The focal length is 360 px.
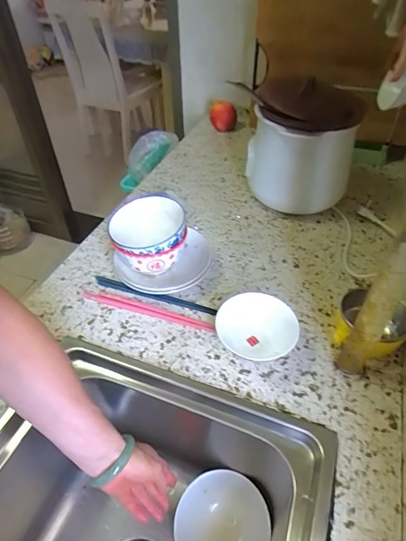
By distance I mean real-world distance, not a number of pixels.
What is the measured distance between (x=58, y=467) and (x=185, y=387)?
0.943 ft

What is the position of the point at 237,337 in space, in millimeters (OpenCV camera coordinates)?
(52, 100, 544)

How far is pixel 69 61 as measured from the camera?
220.5 centimetres

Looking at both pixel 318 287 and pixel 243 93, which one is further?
pixel 243 93

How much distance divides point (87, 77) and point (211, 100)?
1.42 m

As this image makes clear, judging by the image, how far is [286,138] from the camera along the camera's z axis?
2.119ft

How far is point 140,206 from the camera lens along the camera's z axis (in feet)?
2.06

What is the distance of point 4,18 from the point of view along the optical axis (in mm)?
1238

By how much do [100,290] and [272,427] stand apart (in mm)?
348

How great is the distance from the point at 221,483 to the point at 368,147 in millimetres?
849

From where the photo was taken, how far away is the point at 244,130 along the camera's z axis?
3.499 ft

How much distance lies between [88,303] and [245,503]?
0.39 m

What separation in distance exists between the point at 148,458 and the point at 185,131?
1052 mm

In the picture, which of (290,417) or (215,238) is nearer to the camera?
(290,417)

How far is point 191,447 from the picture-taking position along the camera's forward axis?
56.9cm

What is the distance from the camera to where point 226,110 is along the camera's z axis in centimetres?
104.9

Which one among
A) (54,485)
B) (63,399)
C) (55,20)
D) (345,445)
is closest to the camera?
(63,399)

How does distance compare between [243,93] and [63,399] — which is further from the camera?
[243,93]

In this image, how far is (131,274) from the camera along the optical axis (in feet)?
2.05

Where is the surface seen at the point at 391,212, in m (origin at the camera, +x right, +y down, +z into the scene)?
(0.410, -0.126, 0.790)

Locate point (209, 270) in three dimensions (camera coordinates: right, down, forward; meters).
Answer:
(0.012, 0.000, 0.666)

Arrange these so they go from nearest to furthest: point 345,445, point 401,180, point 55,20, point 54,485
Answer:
point 345,445 < point 54,485 < point 401,180 < point 55,20

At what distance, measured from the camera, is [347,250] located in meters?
0.69
